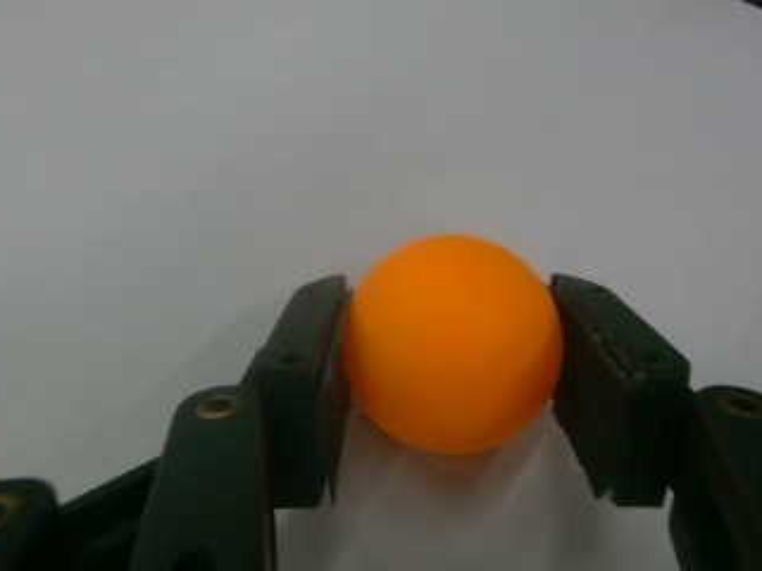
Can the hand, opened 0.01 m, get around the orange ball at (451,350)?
No.
